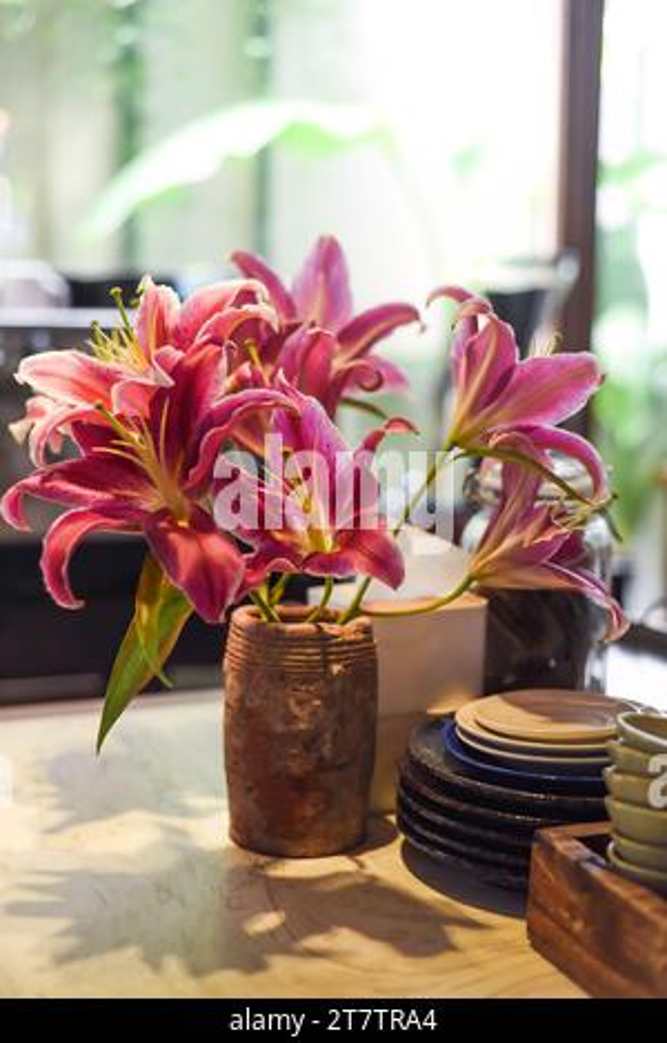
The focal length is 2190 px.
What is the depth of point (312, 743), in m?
1.605
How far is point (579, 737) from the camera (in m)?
1.582
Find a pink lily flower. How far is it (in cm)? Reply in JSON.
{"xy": [130, 359], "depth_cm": 157.0}
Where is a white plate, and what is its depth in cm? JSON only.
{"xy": [521, 743], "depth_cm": 158.8}
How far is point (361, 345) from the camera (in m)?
1.823
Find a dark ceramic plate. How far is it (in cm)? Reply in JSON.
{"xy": [492, 792], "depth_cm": 155.6}
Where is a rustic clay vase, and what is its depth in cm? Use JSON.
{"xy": [299, 732], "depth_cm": 160.2}
